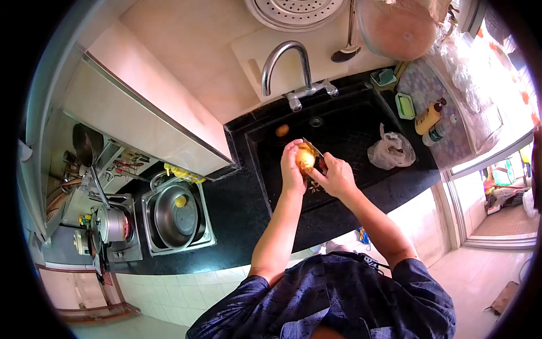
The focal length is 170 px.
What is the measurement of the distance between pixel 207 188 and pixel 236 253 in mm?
315

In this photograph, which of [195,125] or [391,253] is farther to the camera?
[195,125]

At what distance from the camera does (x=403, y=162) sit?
0.547m

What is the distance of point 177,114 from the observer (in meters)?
0.352

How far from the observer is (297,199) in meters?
0.417

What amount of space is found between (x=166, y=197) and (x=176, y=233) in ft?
0.813

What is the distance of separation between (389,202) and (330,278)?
1.338ft

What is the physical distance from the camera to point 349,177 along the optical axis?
41.3 centimetres

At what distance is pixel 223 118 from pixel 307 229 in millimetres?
551

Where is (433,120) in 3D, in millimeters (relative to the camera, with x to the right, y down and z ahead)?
(596, -194, 463)

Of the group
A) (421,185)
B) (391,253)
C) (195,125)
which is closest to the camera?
(391,253)

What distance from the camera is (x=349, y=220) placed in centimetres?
57.5

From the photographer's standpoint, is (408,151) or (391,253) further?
(408,151)

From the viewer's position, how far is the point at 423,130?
539 mm

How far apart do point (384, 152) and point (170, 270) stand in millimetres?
1149

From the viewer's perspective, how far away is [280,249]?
39.3 cm

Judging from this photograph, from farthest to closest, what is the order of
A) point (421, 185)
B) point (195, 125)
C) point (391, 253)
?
point (421, 185) → point (195, 125) → point (391, 253)

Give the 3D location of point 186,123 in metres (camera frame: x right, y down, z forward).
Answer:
(-0.245, -0.119, 0.389)

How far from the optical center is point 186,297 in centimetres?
124.2

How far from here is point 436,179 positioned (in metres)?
0.533

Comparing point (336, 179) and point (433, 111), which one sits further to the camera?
point (433, 111)

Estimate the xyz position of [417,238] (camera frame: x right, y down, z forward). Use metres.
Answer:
(1.180, 0.596, 1.063)

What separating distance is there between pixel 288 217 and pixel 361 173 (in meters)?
0.441
